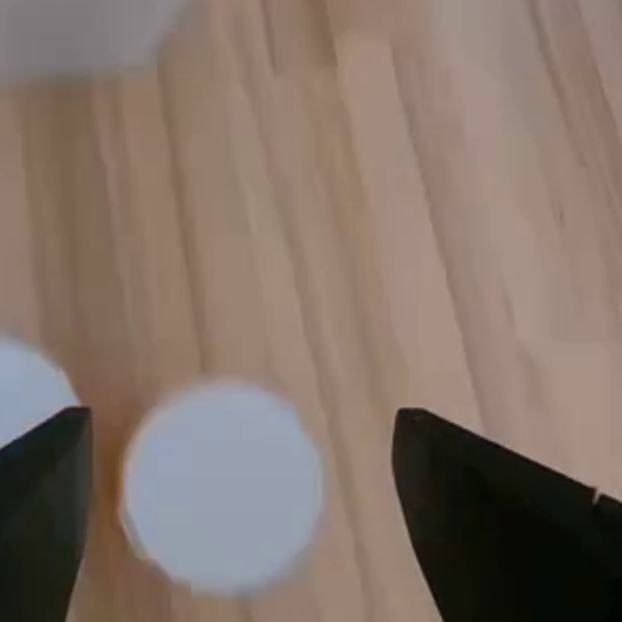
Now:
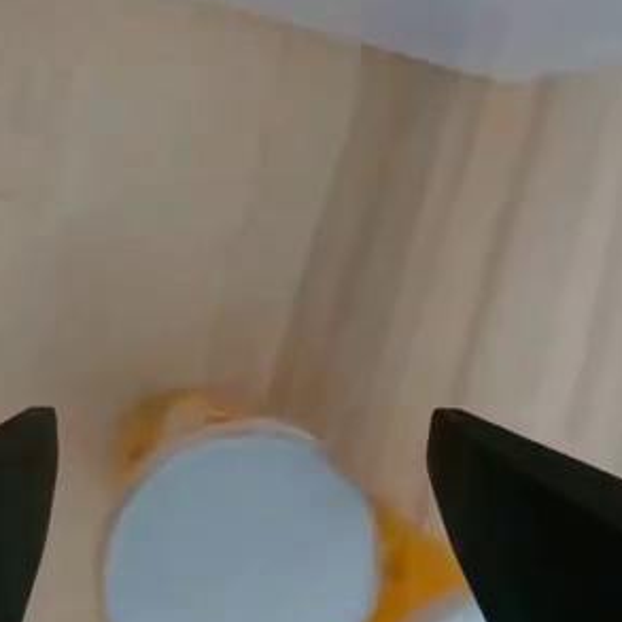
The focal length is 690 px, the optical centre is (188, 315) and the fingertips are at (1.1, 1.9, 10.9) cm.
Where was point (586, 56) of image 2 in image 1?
[158, 13]
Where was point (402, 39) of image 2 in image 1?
[34, 65]
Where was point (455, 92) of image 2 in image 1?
[94, 90]
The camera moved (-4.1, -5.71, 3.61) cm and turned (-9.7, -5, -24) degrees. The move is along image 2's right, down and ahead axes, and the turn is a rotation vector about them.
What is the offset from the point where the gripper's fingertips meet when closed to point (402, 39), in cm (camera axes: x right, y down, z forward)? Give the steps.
Same point in image 1: (34, 65)
Lens distortion: small
Corrected for the turn = (34, 65) rotated by (9.7, 5, 24) degrees = (232, -104)
Parallax in x = 232 - 402 = -170 px
Pixels from centre = 232 - 188 = 44 px
Depth = (focal length * move right - pixels from centre * move ahead) / parallax = (690 * (-4.1) - 44 * 3.61) / (-170) = (-2829 - 158.84) / (-170) = -2987.84 / (-170) = 17.6 cm
Right of the camera = (x - centre x) * depth / focal length = (402 - 188) * 17.6 / 690 = 5.5 cm
Down from the camera = (y - centre y) * depth / focal length = (39 - 315) * 17.6 / 690 = -7.0 cm
From the fingertips = (right, down, depth) - fingertips = (5.5, -7.0, 17.6) - (1.1, 1.9, 10.9) = (4.4, -8.9, 6.7) cm
Would closing now pinch that exact spot? no
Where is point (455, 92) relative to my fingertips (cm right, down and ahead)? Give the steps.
Same point in image 1: (94, 90)
Lens distortion: small
Corrected for the turn = (94, 90) rotated by (9.7, 5, 24) degrees = (280, -52)
Parallax in x = 280 - 455 = -175 px
Pixels from centre = 280 - 188 = 92 px
Depth = (focal length * move right - pixels from centre * move ahead) / parallax = (690 * (-4.1) - 92 * 3.61) / (-175) = (-2829 - 332.12) / (-175) = -3161.12 / (-175) = 18.1 cm
Right of the camera = (x - centre x) * depth / focal length = (455 - 188) * 18.1 / 690 = 7.0 cm
Down from the camera = (y - centre y) * depth / focal length = (92 - 315) * 18.1 / 690 = -5.8 cm
From the fingertips = (right, down, depth) - fingertips = (7.0, -5.8, 18.1) - (1.1, 1.9, 10.9) = (5.9, -7.7, 7.2) cm
Would closing now pinch that exact spot? no
